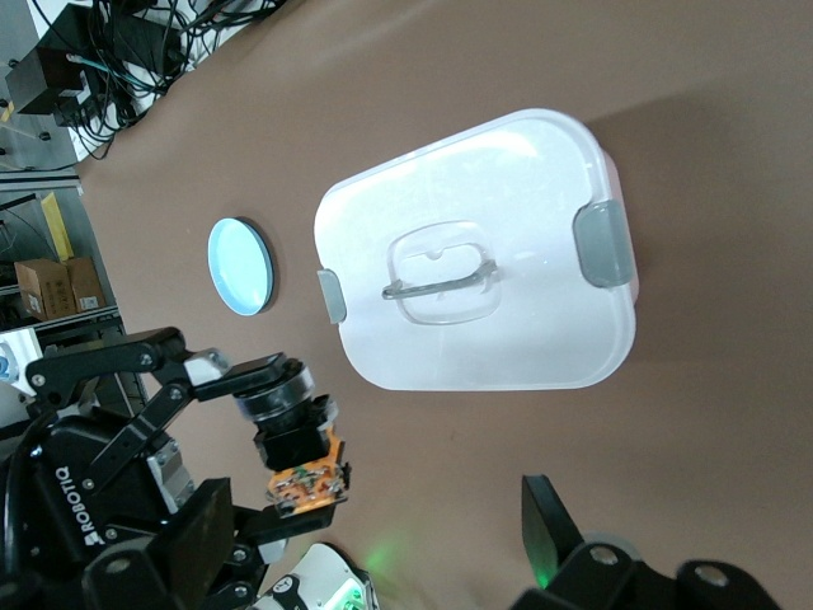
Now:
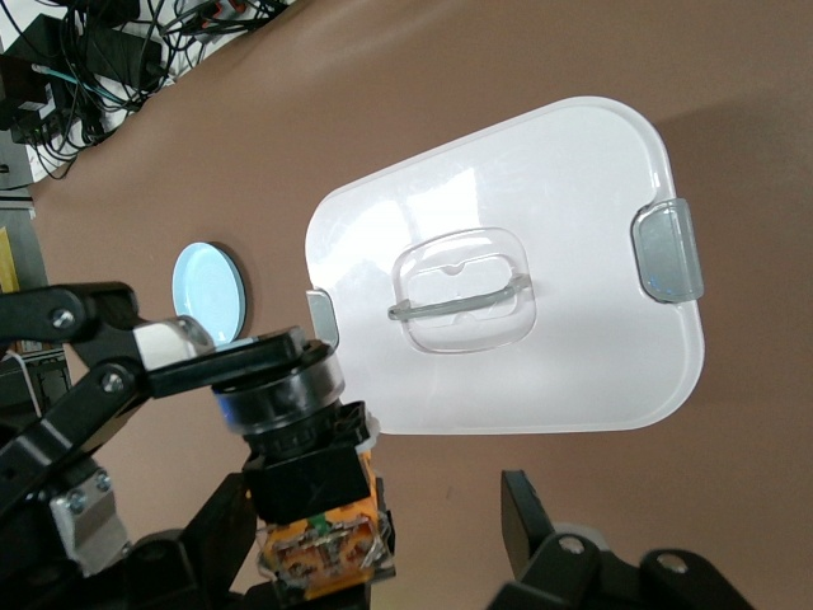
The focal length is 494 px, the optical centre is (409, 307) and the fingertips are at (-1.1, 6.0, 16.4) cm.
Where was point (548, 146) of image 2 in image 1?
[505, 153]
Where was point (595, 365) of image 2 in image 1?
[547, 336]
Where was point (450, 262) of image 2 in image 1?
[432, 248]
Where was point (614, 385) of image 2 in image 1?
[562, 353]
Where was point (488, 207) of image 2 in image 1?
[460, 204]
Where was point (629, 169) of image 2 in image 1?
[570, 174]
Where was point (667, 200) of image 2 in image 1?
[601, 201]
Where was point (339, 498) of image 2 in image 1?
[310, 457]
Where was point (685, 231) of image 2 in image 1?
[616, 227]
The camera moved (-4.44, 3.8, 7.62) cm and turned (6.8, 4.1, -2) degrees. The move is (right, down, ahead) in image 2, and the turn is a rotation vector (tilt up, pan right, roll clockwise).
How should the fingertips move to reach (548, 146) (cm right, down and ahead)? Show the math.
Match in image 1: (505, 153)
Lens distortion: small
Corrected for the turn = (505, 153) rotated by (-6.8, -4.1, 2) degrees = (471, 219)
Disparity in x = 471 - 548 = -77 px
Pixels from centre = 471 - 409 = 62 px
Depth = (focal length * move right - pixels from centre * move ahead) / disparity = (494 * (-4.44) - 62 * 7.62) / (-77) = (-2193.36 - 472.44) / (-77) = -2665.8 / (-77) = 34.6 cm
Right of the camera = (x - centre x) * depth / focal length = (548 - 409) * 34.6 / 494 = 9.7 cm
Down from the camera = (y - centre y) * depth / focal length = (146 - 307) * 34.6 / 494 = -11.3 cm
Offset = (right, down, depth) - fingertips = (9.7, -11.3, 34.6) - (-1.1, 6.0, 16.4) = (10.8, -17.3, 18.2) cm
Would the fingertips close on that exact spot? no
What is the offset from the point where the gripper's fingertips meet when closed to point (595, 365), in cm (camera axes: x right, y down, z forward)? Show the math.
Match in image 1: (547, 336)
Lens distortion: small
Corrected for the turn = (547, 336) rotated by (-6.8, -4.1, 2) degrees = (509, 399)
Disparity in x = 509 - 595 = -86 px
Pixels from centre = 509 - 409 = 100 px
Depth = (focal length * move right - pixels from centre * move ahead) / disparity = (494 * (-4.44) - 100 * 7.62) / (-86) = (-2193.36 - 762) / (-86) = -2955.36 / (-86) = 34.4 cm
Right of the camera = (x - centre x) * depth / focal length = (595 - 409) * 34.4 / 494 = 13.0 cm
Down from the camera = (y - centre y) * depth / focal length = (365 - 307) * 34.4 / 494 = 4.0 cm
Offset = (right, down, depth) - fingertips = (13.0, 4.0, 34.4) - (-1.1, 6.0, 16.4) = (14.1, -2.0, 18.0) cm
Would the fingertips close on that exact spot? no
